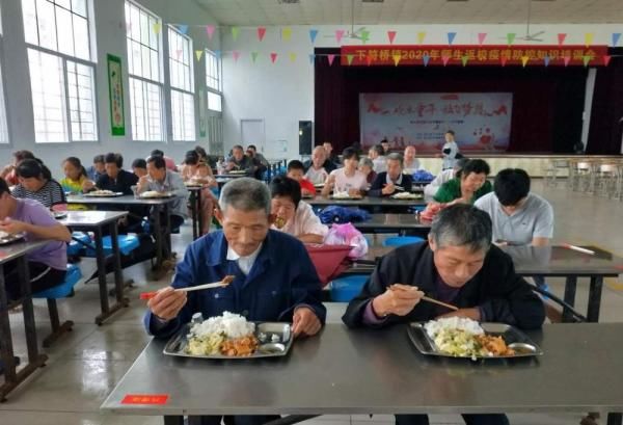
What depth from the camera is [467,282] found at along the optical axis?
155 centimetres

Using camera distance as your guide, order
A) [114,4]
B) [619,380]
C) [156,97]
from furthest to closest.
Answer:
[156,97]
[114,4]
[619,380]

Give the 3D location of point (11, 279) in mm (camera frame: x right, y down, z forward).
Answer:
(-1776, 394, 2689)

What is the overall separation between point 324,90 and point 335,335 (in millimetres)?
13157

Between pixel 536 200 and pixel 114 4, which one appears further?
pixel 114 4

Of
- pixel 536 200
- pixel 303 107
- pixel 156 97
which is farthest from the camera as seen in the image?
pixel 303 107

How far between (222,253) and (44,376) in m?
1.83

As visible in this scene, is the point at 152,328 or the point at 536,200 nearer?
the point at 152,328

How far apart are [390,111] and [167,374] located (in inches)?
575

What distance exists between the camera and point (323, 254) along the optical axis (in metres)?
2.32

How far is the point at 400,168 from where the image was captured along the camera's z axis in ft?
17.3

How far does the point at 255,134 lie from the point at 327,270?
41.1ft

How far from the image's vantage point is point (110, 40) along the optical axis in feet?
24.6

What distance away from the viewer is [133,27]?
849 centimetres

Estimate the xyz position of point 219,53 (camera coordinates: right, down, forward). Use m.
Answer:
(-2.80, -4.84, 13.82)

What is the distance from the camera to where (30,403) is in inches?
92.3

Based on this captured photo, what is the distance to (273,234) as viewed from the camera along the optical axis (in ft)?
5.26

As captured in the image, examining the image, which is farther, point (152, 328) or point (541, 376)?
point (152, 328)

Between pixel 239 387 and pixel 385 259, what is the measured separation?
2.35 feet

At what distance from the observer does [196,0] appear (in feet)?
36.9

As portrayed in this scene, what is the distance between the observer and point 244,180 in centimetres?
150

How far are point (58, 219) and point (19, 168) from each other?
595mm

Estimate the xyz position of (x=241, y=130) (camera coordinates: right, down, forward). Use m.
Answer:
(-2.23, -2.60, 14.40)
